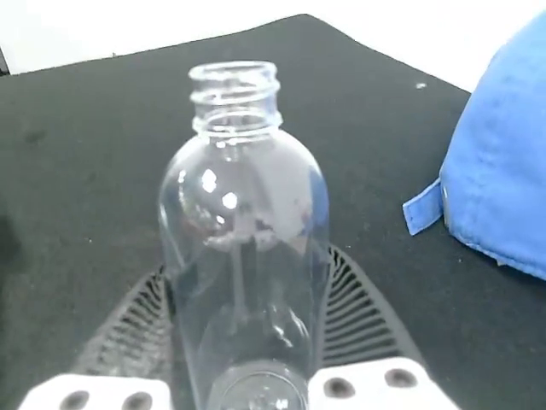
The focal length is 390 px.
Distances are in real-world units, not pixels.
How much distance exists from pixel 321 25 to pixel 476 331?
322 millimetres

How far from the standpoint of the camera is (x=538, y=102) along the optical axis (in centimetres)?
16.1

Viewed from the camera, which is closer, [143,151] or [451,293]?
[451,293]

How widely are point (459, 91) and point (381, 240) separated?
18.0cm

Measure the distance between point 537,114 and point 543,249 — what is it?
0.184ft

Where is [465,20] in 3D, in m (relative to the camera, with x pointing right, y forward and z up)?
(0.165, 0.324, 0.149)

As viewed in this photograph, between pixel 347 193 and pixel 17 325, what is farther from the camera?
pixel 347 193

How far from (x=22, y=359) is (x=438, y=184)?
201 mm

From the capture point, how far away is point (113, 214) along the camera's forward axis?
0.187 m

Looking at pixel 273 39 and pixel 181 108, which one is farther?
pixel 273 39

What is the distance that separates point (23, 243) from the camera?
0.173 meters

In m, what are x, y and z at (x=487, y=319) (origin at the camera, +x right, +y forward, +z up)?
(0.090, 0.160, -0.049)

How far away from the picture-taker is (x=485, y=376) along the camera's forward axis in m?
0.144

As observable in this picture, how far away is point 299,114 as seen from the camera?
26.6cm

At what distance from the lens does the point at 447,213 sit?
0.199 metres

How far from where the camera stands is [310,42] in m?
0.354

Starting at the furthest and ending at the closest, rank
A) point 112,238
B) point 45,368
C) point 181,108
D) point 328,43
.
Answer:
point 328,43 → point 181,108 → point 112,238 → point 45,368

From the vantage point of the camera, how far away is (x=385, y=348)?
0.096 m

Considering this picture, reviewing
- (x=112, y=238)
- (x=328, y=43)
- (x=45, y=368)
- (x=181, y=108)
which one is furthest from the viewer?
(x=328, y=43)

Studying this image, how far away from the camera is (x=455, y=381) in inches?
5.62

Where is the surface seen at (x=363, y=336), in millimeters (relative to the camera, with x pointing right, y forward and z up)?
(24, 99, -35)

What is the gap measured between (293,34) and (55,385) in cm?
34.9

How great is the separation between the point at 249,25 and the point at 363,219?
1.422 feet
